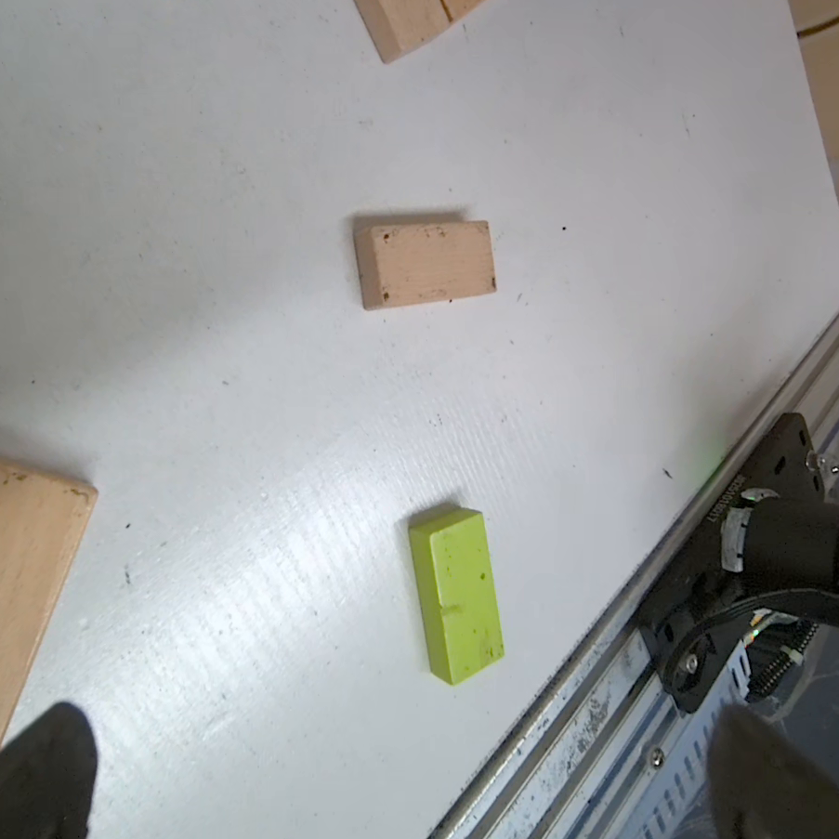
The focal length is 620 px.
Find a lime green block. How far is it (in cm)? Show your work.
Pixel: (457, 594)
Endpoints: (444, 514), (470, 675)
Size in pixels = sqrt((470 - 444)^2 + (675 - 514)^2) = 163 px
True size: about 6.2 cm
Distance = focal length * true size / size in pixels = 620 * 6.2 / 163 = 23.6 cm
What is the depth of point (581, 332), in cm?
31.1
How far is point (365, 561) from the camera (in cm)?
24.1
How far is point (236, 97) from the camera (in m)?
0.22
